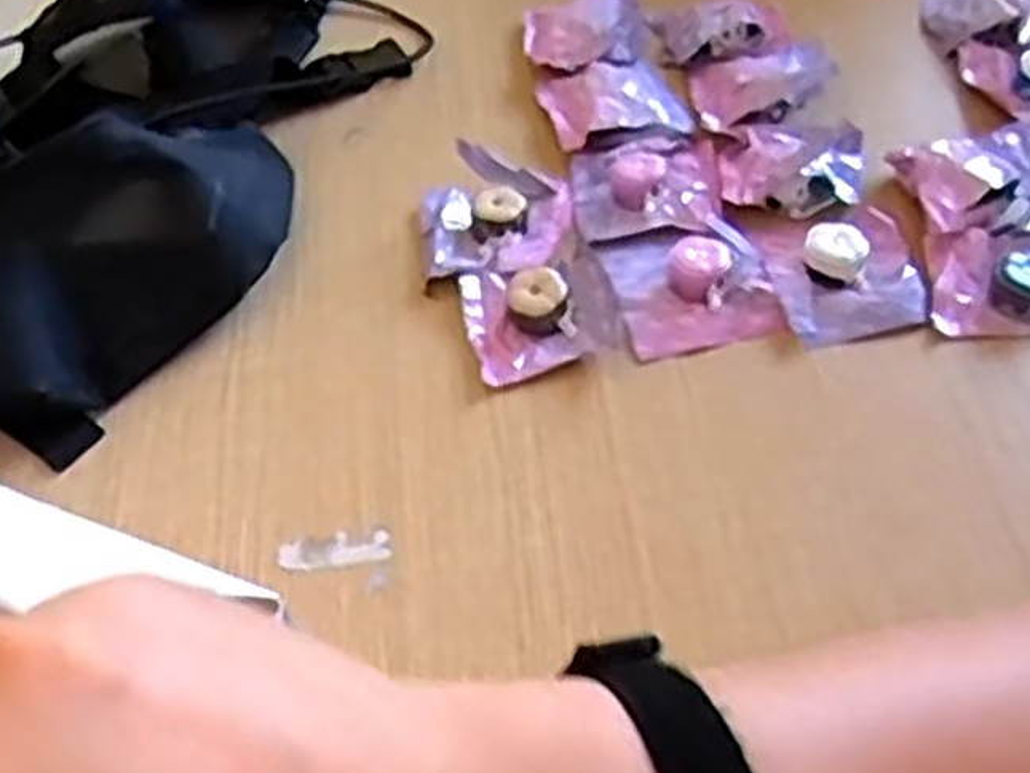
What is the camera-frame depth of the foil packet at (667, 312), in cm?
66.7
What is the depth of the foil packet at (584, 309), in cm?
65.8
